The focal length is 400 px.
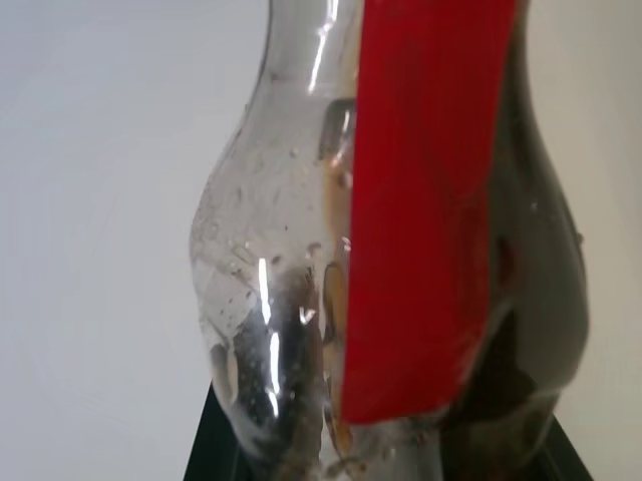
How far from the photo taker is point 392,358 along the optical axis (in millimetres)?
102

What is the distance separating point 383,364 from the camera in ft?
0.321

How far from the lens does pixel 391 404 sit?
7.5 cm

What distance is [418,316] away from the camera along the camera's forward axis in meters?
0.133

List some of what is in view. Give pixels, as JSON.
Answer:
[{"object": "red strip", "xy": [427, 201]}]

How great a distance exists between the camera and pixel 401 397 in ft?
0.258

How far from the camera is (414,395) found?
0.263 ft

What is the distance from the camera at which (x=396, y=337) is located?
117 millimetres
